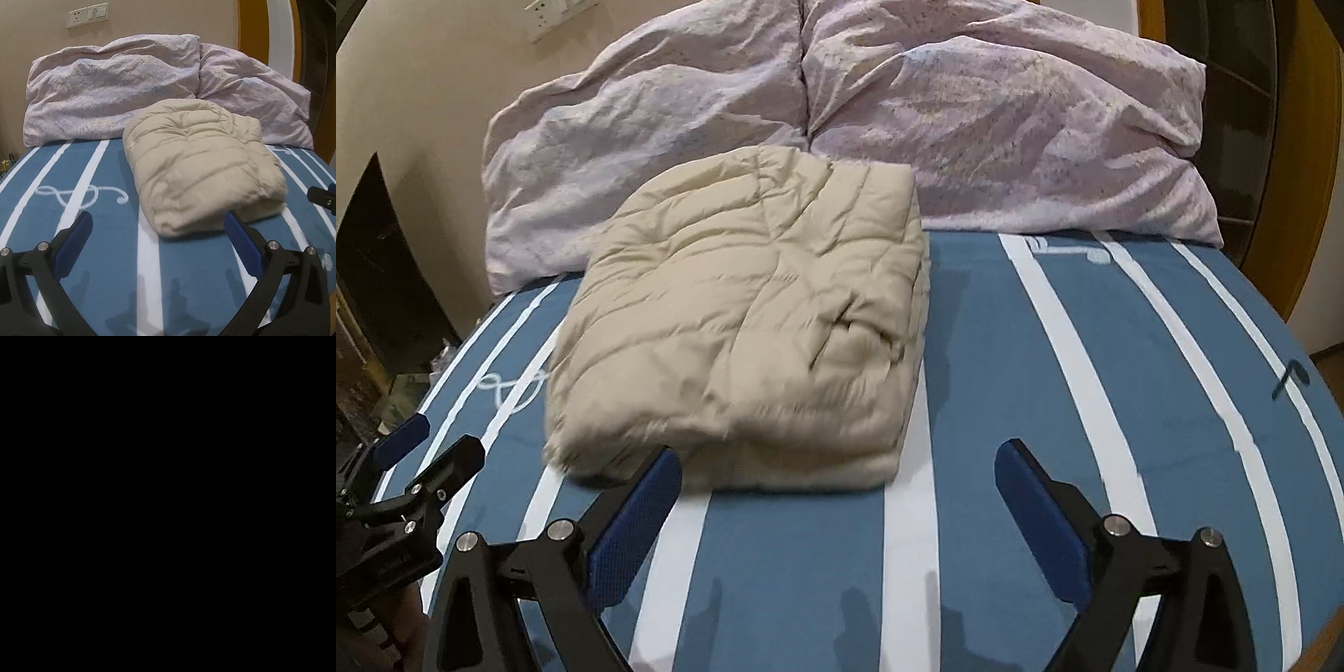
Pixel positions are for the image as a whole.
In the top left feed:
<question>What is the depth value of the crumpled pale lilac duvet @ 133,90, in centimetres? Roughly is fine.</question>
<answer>42 cm</answer>
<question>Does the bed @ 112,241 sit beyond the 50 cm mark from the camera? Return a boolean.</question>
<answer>False</answer>
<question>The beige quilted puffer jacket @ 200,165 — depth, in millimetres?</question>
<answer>214 mm</answer>
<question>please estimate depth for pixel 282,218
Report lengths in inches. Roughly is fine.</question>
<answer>9 in</answer>
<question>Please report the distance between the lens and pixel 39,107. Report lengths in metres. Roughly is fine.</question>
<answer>0.37 m</answer>
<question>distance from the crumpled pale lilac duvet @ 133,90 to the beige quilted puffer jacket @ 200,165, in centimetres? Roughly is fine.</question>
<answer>33 cm</answer>
